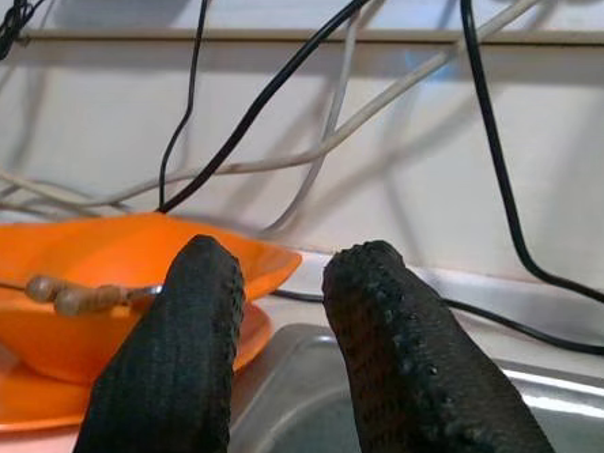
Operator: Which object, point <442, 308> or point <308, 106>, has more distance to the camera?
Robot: point <308, 106>
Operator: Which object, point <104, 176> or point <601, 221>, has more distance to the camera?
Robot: point <104, 176>
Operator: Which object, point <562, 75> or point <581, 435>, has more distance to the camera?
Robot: point <562, 75>
